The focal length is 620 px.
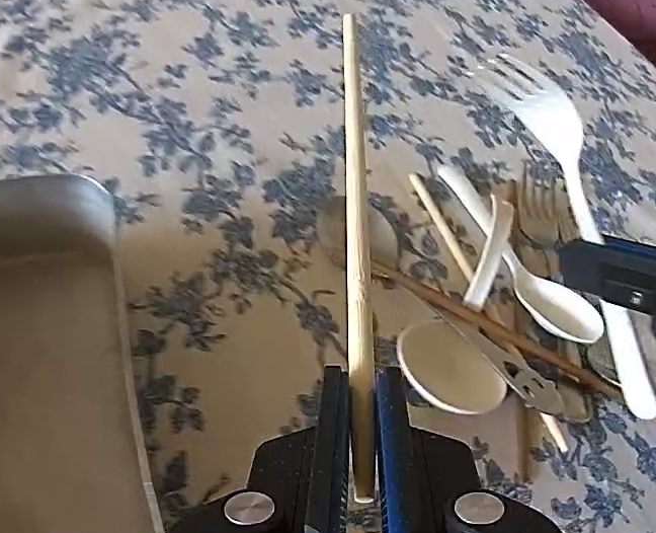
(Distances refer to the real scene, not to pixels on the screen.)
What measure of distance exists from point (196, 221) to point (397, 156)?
0.463ft

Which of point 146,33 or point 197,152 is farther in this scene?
point 146,33

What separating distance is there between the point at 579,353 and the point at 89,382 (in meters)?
0.249

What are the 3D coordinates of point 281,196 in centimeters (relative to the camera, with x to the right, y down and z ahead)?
(-2.7, -4.0, 35.9)

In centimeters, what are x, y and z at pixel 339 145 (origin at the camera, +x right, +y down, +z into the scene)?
(0.7, -7.8, 39.8)

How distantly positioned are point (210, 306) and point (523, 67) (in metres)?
0.364

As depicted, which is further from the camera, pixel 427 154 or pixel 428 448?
pixel 427 154

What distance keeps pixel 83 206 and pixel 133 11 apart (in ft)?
0.904

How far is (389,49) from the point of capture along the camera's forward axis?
49.0 centimetres

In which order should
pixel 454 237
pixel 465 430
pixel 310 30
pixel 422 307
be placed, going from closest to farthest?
pixel 465 430 → pixel 422 307 → pixel 454 237 → pixel 310 30

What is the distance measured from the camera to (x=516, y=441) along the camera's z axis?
0.910 ft

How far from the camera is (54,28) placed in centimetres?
44.4

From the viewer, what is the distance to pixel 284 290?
12.42 inches

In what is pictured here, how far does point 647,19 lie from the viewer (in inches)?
37.19

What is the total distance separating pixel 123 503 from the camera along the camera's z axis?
23.1 cm

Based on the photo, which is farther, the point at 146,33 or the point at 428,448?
the point at 146,33

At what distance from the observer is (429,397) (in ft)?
0.846

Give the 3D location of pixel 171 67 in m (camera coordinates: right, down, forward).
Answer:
(-0.115, -0.143, 0.428)

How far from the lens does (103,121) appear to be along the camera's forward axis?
0.378 metres

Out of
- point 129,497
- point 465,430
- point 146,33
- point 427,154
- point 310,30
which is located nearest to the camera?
point 129,497

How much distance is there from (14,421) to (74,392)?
0.031m

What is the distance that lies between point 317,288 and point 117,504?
0.483 ft

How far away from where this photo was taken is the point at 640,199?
416 millimetres
